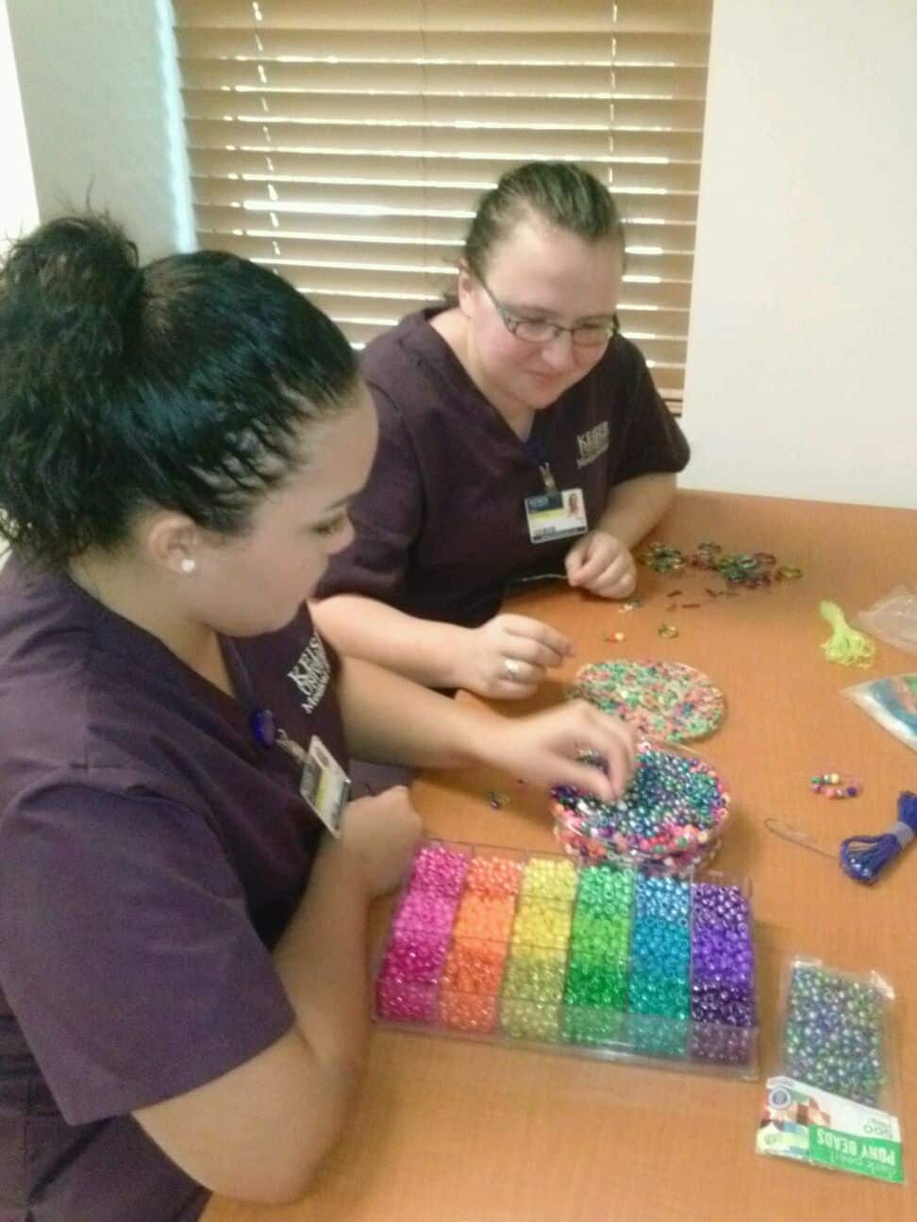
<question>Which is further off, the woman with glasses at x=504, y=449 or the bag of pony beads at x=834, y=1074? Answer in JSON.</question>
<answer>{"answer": "woman with glasses"}</answer>
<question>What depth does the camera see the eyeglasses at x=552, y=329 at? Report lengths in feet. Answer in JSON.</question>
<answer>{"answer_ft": 5.6}</answer>
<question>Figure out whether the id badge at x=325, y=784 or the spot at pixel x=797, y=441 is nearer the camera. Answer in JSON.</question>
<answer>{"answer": "id badge at x=325, y=784"}</answer>
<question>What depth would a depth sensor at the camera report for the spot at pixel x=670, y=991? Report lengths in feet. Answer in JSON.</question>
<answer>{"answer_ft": 4.1}</answer>
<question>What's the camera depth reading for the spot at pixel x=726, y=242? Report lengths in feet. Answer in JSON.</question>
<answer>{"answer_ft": 7.3}</answer>
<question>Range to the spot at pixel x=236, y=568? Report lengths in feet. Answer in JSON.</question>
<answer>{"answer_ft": 3.9}</answer>
